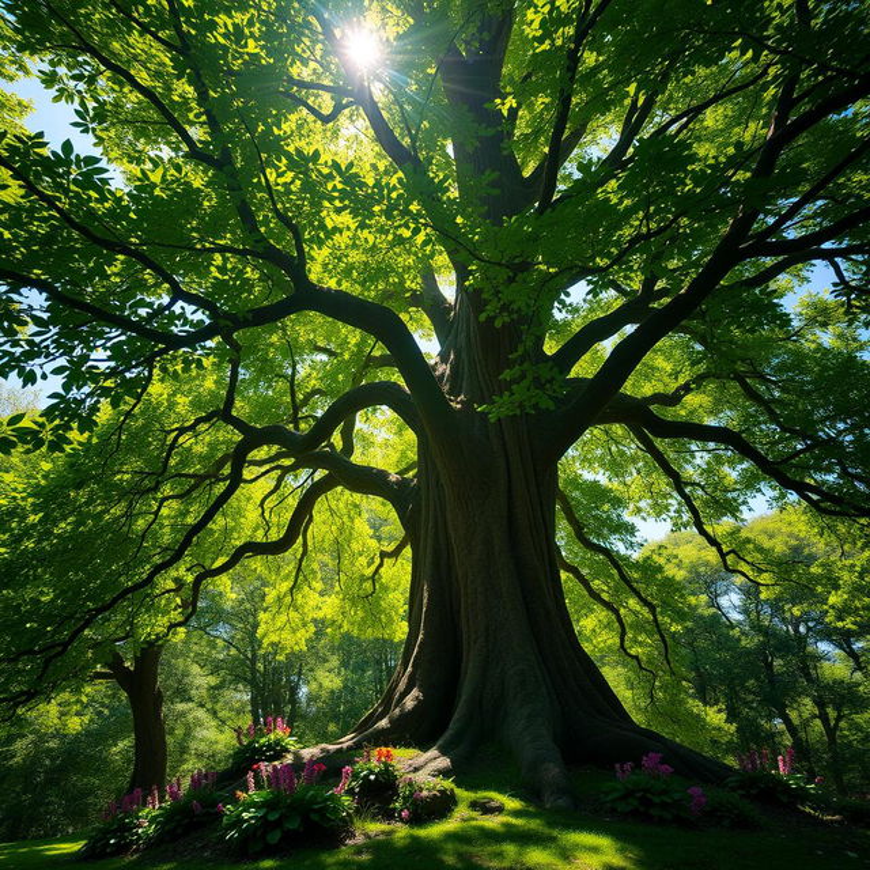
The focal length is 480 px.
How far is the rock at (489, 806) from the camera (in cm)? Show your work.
Edges: (468, 807), (504, 805)
True size ≈ 27.9 cm
Size in pixels = √((504 - 468)² + (807 - 805)²) = 36 px
Distance = focal length · true size / size in pixels = 480 · 27.9 / 36 = 372.0 cm
